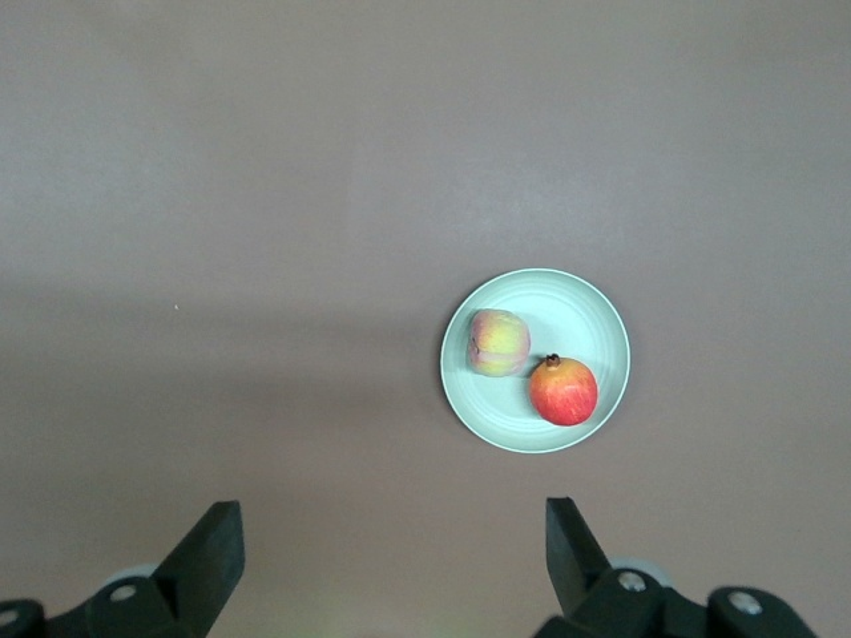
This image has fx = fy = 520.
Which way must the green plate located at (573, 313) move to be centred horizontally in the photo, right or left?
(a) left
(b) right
a
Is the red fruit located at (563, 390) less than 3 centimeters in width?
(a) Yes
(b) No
b
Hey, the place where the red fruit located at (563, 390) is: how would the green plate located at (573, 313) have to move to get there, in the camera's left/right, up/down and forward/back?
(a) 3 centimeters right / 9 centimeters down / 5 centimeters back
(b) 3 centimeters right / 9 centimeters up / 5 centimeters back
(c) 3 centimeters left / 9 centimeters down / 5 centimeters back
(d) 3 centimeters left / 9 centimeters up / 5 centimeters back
c
